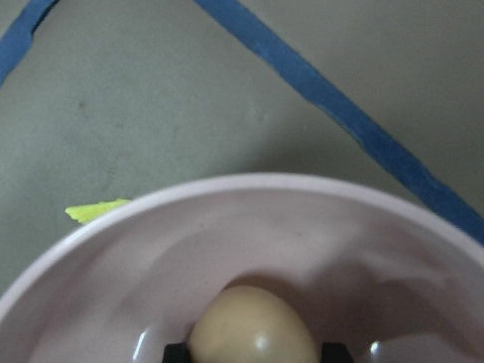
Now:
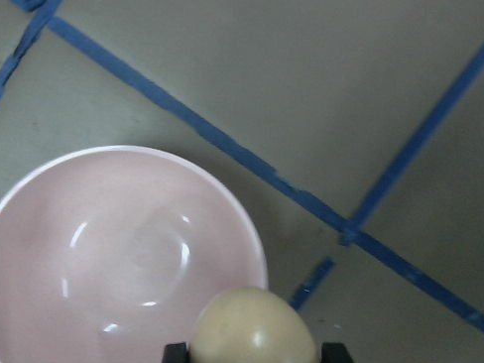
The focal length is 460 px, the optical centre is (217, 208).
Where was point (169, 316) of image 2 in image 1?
out of view
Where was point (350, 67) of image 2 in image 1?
out of view
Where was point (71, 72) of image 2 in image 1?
[157, 19]
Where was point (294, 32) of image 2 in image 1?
out of view
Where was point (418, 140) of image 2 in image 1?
out of view
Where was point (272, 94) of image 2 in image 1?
out of view
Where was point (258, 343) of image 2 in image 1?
moved
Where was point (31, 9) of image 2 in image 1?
out of view
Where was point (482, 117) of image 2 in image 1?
out of view
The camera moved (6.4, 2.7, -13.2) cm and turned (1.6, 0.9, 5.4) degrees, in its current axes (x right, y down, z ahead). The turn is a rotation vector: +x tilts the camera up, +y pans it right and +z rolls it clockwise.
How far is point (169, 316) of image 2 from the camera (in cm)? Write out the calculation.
In image 1: out of view, so can't triangulate
Estimated depth ≈ 30.1 cm
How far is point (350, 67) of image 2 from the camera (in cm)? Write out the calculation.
In image 1: out of view, so can't triangulate
Estimated depth ≈ 30.1 cm
